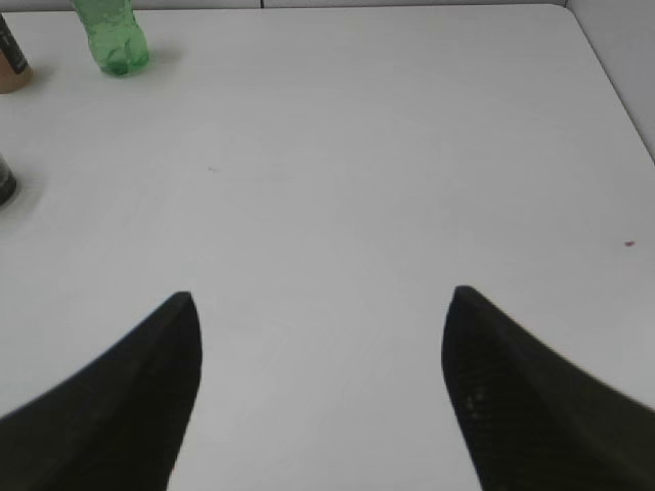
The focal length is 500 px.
**Question:** Is the camera more than 50 cm away from the spot at (573, 332)?
**Answer:** No.

**Question:** Measure the straight-line distance from the spot at (451, 246) to the spot at (465, 92). I need it in cm. Leave out the unit.
**Answer:** 19.8

**Question:** Can you tell me whether the spot at (465, 92) or the spot at (293, 476) is closer to the camera?
**Answer:** spot at (293, 476)

**Question:** Measure the spot at (573, 332) to the spot at (378, 183), straight line. I need it in cm. Leave out the unit.
**Answer:** 19.7

**Question:** Camera distance of the spot at (451, 246)? I need it in cm. Leave out the unit.
**Answer:** 41.0

